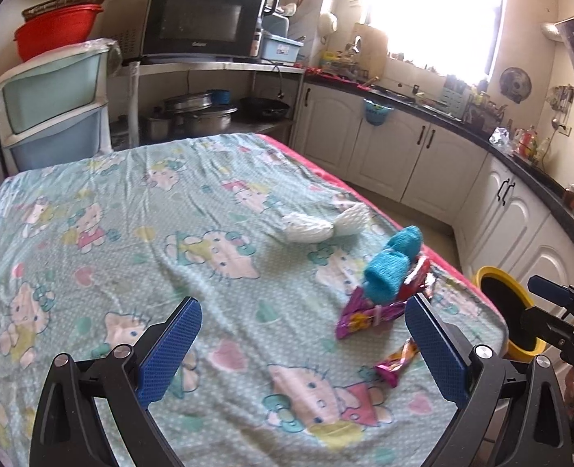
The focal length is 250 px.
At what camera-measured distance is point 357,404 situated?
0.19m

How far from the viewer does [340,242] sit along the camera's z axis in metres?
0.38

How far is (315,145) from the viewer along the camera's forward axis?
1.63 m

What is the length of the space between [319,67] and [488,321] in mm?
2064

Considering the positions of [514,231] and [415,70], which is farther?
[415,70]

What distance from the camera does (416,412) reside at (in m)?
0.18

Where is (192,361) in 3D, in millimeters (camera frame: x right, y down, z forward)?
(-90, 119, 201)

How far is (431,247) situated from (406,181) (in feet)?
1.51

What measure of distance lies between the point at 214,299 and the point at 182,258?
0.08 m

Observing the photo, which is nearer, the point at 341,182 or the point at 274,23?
the point at 341,182

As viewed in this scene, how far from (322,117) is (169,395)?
64.40 inches

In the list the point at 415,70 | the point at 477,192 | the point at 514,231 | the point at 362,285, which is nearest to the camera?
the point at 362,285

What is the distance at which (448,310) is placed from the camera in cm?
30.3

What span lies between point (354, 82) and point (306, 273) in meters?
1.45

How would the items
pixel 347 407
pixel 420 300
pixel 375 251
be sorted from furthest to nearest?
pixel 375 251 → pixel 347 407 → pixel 420 300

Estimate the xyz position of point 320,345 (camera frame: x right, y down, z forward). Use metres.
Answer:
(0.034, 0.117, 0.242)

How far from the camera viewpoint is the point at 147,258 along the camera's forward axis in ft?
0.94

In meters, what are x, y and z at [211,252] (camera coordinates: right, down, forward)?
(-0.100, 0.025, 0.318)

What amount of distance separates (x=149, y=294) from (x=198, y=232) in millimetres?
122

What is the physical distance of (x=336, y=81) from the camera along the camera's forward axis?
132.3 centimetres

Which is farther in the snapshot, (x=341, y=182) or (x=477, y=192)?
(x=477, y=192)

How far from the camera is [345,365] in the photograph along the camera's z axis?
0.744 feet

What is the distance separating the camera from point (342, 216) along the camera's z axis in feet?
1.22
